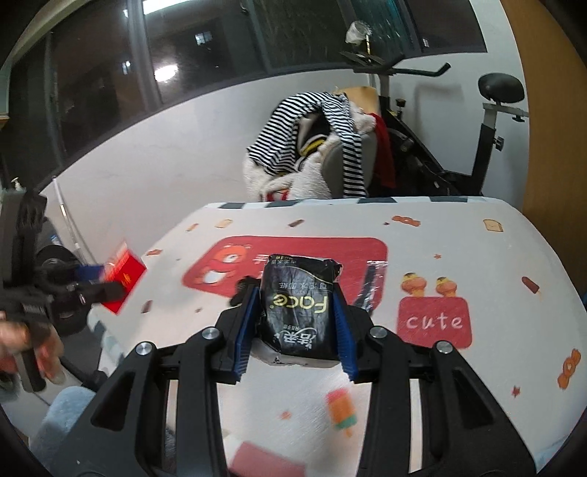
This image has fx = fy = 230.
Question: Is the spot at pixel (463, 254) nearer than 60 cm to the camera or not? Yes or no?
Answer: Yes.

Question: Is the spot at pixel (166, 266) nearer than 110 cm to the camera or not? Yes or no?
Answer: Yes.

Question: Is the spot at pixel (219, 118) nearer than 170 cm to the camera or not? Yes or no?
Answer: Yes.

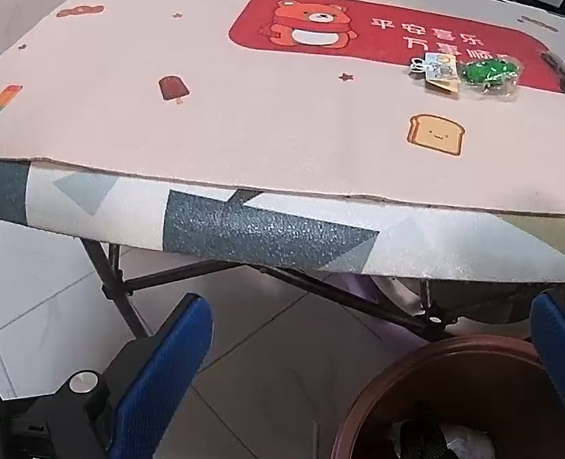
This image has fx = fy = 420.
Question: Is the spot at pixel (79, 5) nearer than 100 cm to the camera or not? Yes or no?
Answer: Yes.

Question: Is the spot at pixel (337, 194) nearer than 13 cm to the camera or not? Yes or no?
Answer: No.

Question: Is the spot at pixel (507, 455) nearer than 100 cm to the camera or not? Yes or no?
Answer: Yes.

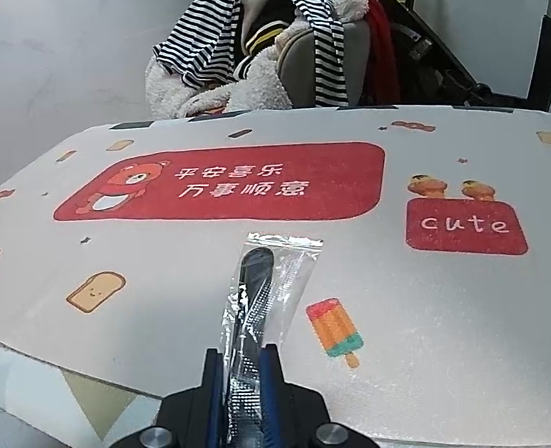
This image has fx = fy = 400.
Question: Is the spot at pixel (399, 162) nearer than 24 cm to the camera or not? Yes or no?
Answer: No.

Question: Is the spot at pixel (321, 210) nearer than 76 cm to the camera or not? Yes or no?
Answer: Yes.

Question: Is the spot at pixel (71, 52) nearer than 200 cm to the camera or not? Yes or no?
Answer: Yes.

